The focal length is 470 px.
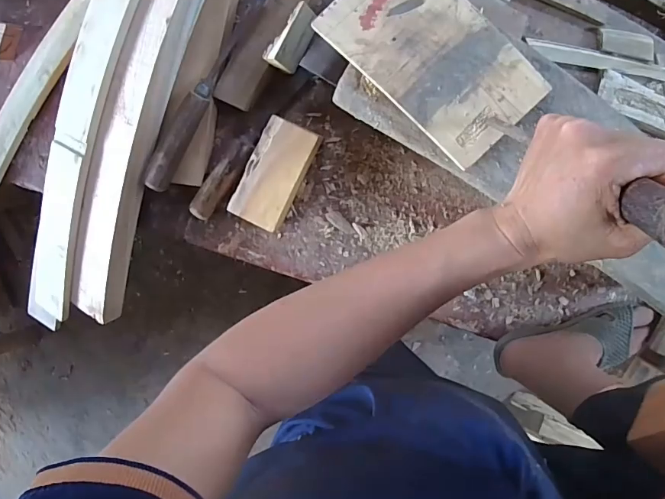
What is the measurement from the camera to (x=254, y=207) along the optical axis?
1.838ft

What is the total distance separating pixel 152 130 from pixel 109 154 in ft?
0.203

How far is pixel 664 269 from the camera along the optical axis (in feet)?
1.353

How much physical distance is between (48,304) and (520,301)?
690 mm

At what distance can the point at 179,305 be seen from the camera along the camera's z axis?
131.2cm

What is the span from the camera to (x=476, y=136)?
0.397 metres

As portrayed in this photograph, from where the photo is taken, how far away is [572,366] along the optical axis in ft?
1.596

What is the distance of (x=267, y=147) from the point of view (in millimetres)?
539

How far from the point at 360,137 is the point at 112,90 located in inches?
12.53

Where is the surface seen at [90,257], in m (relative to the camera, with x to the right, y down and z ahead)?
(-0.335, 0.004, 0.586)

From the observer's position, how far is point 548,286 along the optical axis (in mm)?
577

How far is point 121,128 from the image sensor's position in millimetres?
515

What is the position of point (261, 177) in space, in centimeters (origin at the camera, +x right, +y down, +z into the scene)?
(-8.4, -8.4, 54.7)

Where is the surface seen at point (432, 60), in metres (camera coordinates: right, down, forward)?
(0.083, -0.169, 0.387)

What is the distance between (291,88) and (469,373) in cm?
98.1

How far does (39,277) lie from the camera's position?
2.019 feet

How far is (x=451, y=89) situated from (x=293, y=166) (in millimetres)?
214
